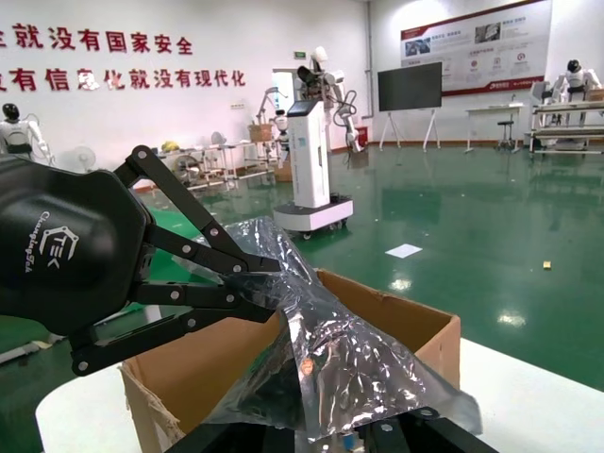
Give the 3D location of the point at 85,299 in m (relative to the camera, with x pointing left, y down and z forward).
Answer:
(0.099, 0.032, 0.166)

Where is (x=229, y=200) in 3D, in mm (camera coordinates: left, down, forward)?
(891, -342, 4456)

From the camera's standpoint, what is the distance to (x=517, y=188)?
12.868 ft

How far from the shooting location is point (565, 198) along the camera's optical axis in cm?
345.4

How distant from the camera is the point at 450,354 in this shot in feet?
1.36

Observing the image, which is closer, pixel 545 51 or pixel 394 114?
pixel 545 51

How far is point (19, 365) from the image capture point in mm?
1903

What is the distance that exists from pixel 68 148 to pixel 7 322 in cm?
278.0

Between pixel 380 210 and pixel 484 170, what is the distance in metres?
2.01

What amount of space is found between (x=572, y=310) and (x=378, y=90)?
5.24m

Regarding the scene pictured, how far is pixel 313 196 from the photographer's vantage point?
3.03 meters

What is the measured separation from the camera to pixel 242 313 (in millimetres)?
192

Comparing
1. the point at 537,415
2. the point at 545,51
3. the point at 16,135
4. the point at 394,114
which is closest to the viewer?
the point at 537,415

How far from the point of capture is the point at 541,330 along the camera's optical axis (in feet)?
5.62

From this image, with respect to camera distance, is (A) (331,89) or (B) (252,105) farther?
(B) (252,105)

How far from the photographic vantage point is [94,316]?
6.67 inches

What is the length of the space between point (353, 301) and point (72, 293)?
422 millimetres
